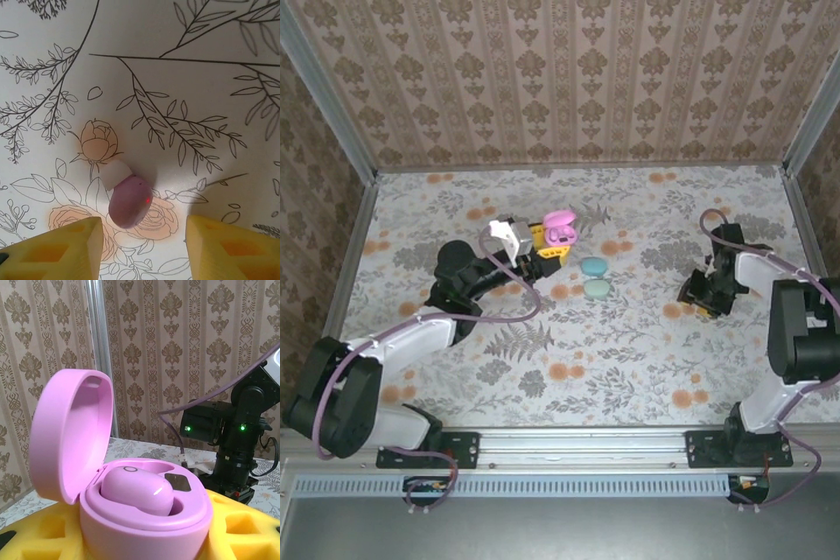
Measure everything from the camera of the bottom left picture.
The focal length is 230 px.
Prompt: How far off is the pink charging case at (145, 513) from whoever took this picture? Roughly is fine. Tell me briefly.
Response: That's 6 cm.

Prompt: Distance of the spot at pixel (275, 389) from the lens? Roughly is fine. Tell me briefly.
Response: Roughly 31 cm.

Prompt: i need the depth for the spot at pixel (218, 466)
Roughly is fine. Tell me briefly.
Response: Depth: 38 cm.

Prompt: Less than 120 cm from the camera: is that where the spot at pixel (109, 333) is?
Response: yes

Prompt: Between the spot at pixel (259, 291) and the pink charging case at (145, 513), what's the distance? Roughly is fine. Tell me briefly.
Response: Just about 68 cm.

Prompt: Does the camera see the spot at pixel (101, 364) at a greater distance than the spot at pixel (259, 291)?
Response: yes

